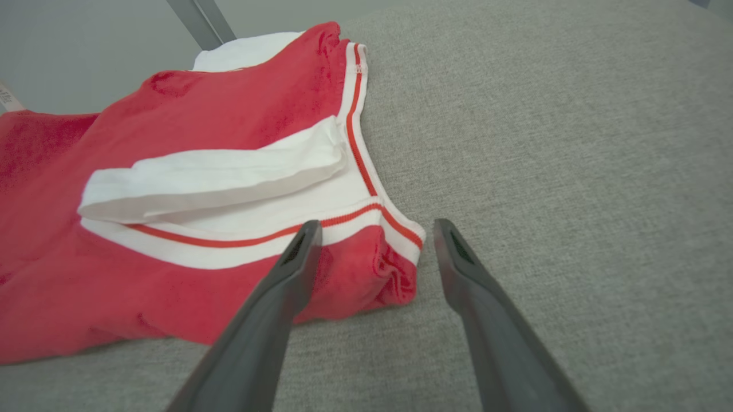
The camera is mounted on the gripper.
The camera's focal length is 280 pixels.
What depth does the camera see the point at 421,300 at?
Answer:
~10.9 centimetres
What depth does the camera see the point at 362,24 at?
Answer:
~26.1 centimetres
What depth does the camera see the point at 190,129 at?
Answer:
~19.7 centimetres
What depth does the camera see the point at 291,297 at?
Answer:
~7.9 centimetres
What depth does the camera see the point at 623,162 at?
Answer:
~12.2 centimetres
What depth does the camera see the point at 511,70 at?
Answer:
~17.3 centimetres
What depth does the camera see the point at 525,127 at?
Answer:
~14.4 centimetres
